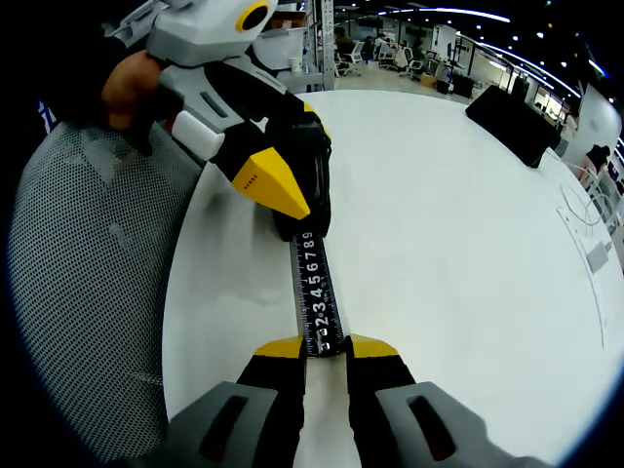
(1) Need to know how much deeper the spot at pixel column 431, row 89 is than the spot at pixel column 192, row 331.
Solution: 259.1 cm
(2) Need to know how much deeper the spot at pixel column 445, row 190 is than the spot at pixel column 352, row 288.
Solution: 5.3 cm
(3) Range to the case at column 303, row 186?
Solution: 13.0 cm
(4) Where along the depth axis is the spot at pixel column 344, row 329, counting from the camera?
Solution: 12.8 cm
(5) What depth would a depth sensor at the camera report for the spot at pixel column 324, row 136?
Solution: 12.7 cm
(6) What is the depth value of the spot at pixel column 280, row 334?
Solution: 12.7 cm
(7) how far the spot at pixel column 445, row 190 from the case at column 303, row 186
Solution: 16.6 cm
